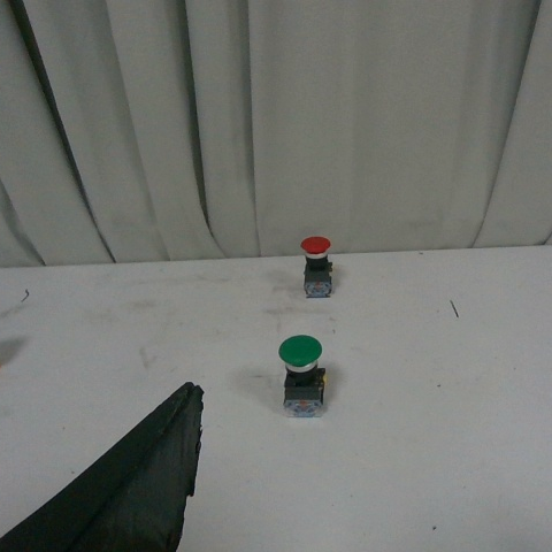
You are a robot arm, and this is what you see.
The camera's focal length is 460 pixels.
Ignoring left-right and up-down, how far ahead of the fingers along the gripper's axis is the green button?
24.1 centimetres
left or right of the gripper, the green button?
Left
